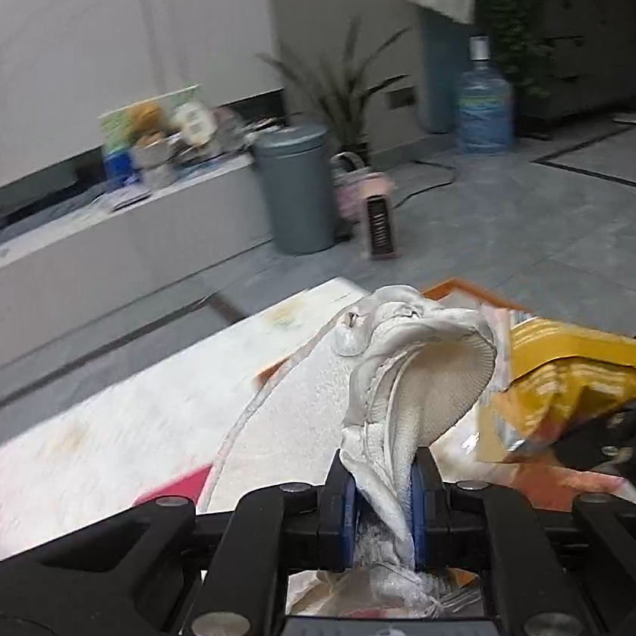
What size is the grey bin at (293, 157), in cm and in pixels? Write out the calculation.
Real span ≈ 40.9 cm
Opposite edges: (287, 128), (312, 252)
Span in the image = √((312 - 287)² + (252 - 128)²) = 126 px
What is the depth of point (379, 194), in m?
1.593
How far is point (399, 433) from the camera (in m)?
0.133
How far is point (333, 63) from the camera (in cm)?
207.1
